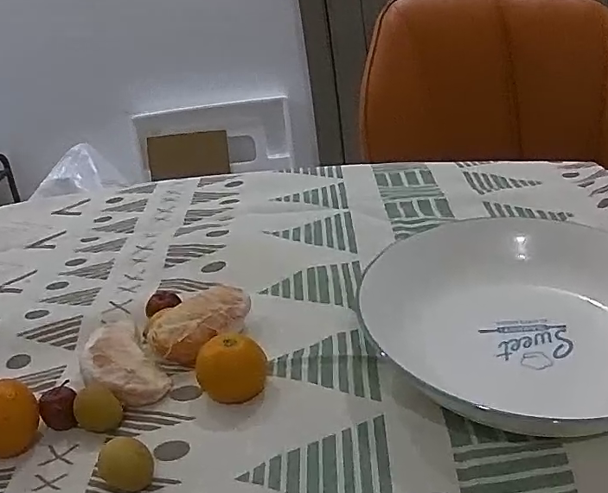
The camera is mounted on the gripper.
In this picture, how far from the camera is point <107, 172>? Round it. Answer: roughly 1.8 m
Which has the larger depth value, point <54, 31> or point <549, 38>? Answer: point <54, 31>
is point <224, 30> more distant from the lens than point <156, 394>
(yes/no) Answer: yes
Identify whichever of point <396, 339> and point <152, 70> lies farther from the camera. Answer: point <152, 70>
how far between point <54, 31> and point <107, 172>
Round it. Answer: roughly 0.5 m
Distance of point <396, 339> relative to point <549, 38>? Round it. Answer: roughly 0.7 m
